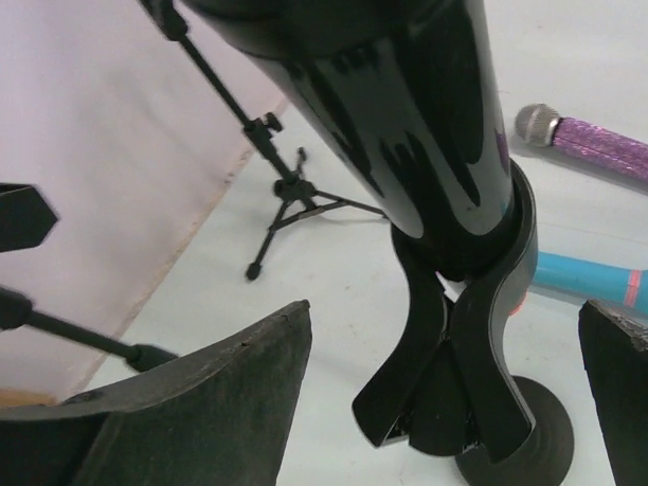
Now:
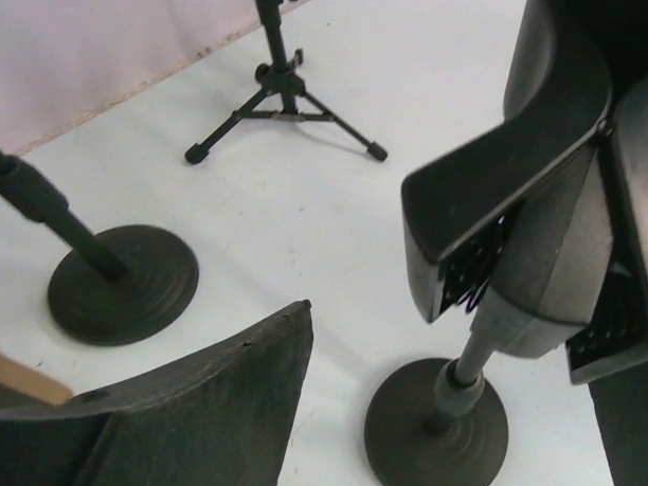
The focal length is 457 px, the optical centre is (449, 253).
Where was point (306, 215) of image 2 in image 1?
[352, 290]
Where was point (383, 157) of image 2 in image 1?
hidden
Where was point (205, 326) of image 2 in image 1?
[307, 408]
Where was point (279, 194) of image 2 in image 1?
[325, 280]
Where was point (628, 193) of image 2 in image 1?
[460, 372]
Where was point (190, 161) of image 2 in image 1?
[250, 278]
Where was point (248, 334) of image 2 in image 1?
on the gripper
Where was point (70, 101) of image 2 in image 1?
[150, 262]
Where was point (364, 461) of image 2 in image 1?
[460, 479]
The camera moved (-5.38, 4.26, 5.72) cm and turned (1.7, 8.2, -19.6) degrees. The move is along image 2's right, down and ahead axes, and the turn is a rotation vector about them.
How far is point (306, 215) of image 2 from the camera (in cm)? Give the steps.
Match in image 1: (352, 290)
Lens distortion: small
With the camera's turn undone = (352, 290) rotated by (-1.7, -8.2, 19.6) degrees = (272, 258)
Disparity in y = 258 - 215 = 43 px
Pixels from centre = 258 - 253 = 5 px
Depth = (focal length * move down - pixels from centre * move ahead) / disparity = (457 * 4.26 - 5 * 5.72) / 43 = (1946.82 - 28.6) / 43 = 1918.22 / 43 = 44.6 cm
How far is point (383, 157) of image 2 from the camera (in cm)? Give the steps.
Match in image 1: hidden, so can't triangulate
Depth ≈ 48.1 cm
